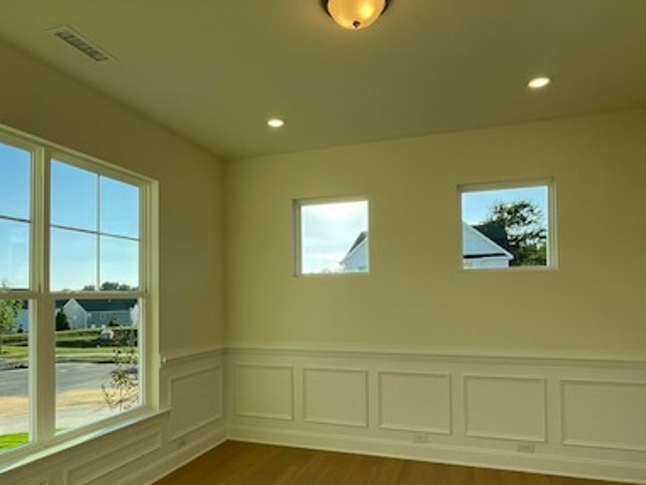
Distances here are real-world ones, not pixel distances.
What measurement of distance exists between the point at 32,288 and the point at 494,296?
3271mm

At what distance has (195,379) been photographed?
3616 millimetres

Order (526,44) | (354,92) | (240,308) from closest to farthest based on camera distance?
(526,44), (354,92), (240,308)

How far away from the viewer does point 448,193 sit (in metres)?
3.67

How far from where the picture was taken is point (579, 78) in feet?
9.35

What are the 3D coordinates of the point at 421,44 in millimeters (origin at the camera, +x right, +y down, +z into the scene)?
(528, -1043, 2441)

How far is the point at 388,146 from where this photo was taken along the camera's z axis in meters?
3.87

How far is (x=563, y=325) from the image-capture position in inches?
130

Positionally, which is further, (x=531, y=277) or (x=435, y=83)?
(x=531, y=277)

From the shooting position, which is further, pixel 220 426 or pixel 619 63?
pixel 220 426

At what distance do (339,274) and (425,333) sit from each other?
92 cm

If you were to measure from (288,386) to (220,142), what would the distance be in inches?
90.6

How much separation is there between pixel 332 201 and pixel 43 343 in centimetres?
258

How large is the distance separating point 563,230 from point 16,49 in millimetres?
3796

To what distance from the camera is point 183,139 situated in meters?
3.73

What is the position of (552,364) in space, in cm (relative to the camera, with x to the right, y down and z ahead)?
(177, 96, 325)

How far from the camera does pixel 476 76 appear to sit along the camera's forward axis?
2800 millimetres

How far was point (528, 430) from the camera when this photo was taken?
3.23m

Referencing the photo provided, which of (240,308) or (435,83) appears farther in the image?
(240,308)

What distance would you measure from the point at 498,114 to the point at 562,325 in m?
1.70

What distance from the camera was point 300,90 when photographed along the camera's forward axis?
9.69 ft

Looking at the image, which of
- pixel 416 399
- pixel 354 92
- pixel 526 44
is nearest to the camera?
pixel 526 44

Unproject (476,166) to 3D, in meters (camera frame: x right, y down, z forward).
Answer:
(1.26, -0.60, 3.63)
